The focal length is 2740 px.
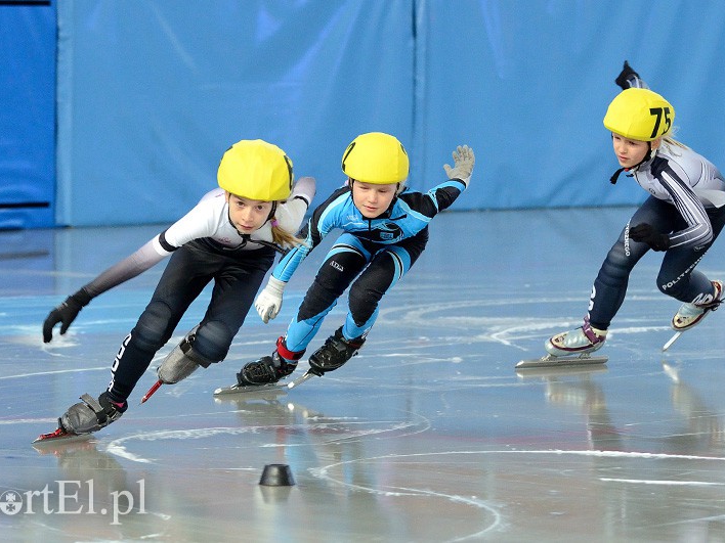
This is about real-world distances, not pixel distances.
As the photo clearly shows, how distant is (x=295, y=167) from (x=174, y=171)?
1.18m

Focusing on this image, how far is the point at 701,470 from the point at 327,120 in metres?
18.0

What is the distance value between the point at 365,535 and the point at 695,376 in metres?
5.29

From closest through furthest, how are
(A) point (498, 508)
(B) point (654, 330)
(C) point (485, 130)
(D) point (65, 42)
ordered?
1. (A) point (498, 508)
2. (B) point (654, 330)
3. (D) point (65, 42)
4. (C) point (485, 130)

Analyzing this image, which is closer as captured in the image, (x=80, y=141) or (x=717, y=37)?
(x=80, y=141)

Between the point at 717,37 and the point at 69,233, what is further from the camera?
the point at 717,37

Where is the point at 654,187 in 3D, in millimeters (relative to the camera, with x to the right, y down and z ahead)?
(1362, -391, 12777)

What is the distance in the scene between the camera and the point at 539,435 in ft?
32.7

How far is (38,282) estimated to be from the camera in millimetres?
18276

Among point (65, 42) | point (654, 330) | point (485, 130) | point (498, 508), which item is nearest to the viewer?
point (498, 508)

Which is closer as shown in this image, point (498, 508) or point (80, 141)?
point (498, 508)

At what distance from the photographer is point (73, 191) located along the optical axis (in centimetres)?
2470

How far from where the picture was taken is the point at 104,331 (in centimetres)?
1464

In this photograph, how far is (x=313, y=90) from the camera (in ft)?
86.8

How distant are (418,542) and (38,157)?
17.3 metres

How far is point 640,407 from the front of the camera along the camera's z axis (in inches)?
435

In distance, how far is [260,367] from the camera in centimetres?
1178

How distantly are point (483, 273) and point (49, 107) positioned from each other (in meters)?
6.09

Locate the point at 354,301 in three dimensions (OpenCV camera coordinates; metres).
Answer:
(-0.03, 0.13, 11.75)

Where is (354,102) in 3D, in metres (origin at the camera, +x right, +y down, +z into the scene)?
(-0.08, -1.66, 26.92)

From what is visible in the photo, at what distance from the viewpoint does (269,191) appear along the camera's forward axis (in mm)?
9906

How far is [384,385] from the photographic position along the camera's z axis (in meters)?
12.0

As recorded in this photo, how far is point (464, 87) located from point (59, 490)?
19.9m
